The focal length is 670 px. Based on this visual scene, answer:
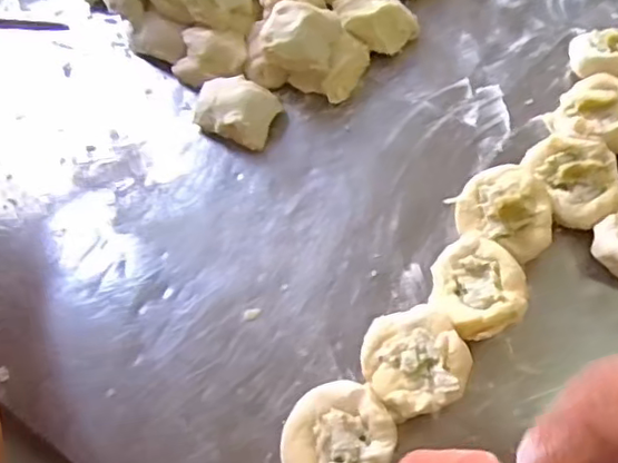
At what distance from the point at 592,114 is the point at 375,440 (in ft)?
0.72

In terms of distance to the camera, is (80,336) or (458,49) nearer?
(80,336)

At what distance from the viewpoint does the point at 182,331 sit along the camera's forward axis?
37.4 centimetres

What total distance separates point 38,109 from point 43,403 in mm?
206

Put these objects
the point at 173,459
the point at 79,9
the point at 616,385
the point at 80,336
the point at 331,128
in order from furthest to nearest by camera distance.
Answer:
1. the point at 79,9
2. the point at 331,128
3. the point at 80,336
4. the point at 173,459
5. the point at 616,385

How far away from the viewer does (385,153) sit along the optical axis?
0.42m

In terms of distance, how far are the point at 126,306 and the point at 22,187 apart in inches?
4.50

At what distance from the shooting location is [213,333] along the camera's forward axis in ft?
1.22

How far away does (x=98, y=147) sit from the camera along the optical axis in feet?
1.46

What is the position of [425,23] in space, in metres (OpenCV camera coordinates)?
(0.082, -0.146, 0.471)

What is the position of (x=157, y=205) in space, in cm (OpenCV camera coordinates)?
(-9.2, -1.6, 41.8)

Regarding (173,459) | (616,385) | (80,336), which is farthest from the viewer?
(80,336)

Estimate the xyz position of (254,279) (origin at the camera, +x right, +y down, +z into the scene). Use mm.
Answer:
(-31, 27, 385)

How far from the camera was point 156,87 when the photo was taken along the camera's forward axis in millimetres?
465

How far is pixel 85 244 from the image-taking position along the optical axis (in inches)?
15.96

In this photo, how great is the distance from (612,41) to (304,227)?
0.22 m

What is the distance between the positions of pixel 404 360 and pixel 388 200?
10.9 cm

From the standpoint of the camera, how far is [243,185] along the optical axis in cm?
42.0

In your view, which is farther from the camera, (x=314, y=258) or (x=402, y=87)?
(x=402, y=87)

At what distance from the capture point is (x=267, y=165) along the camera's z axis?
42.7 cm

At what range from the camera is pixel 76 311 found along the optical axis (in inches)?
15.16

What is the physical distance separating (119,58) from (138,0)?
44 mm

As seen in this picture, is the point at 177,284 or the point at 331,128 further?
the point at 331,128
